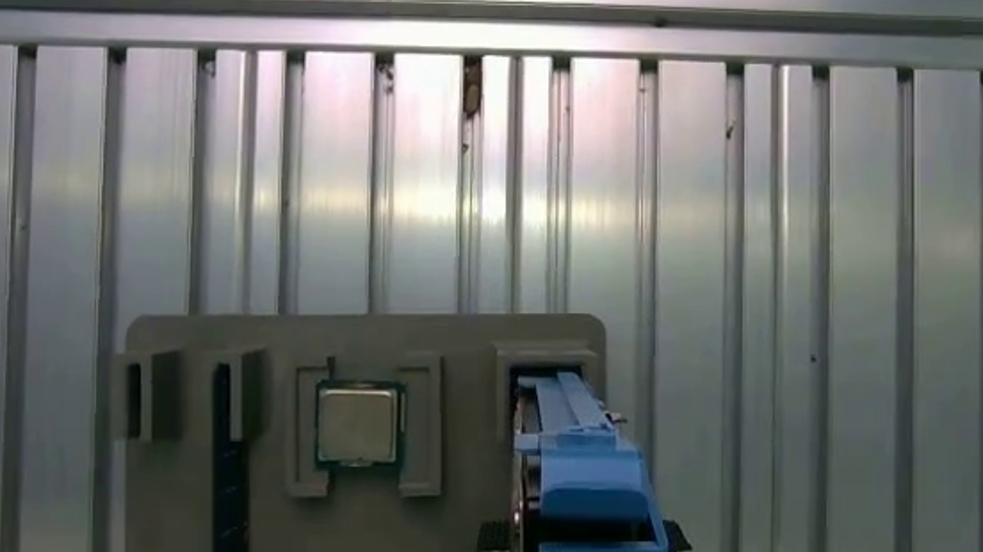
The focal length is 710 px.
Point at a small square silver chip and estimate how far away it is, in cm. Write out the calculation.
Location: (358, 417)
Endpoints: (317, 425), (398, 425)
Size in pixels = 398 - 317 = 81 px
Actual size ≈ 3.3 cm
Depth = focal length × actual size / size in pixels = 710 × 3.3 / 81 = 28.9 cm
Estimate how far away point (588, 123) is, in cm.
32.1
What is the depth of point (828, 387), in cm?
32.1
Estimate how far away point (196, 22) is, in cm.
31.7
